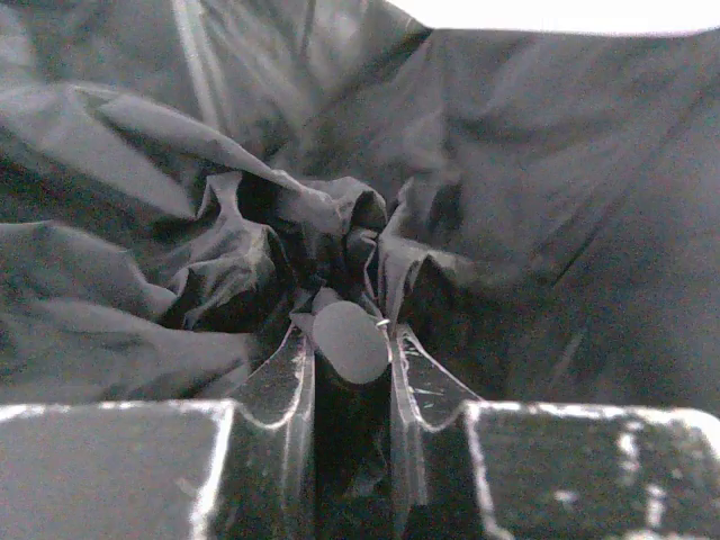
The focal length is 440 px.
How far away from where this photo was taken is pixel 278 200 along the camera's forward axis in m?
0.130

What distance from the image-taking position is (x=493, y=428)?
0.079 feet
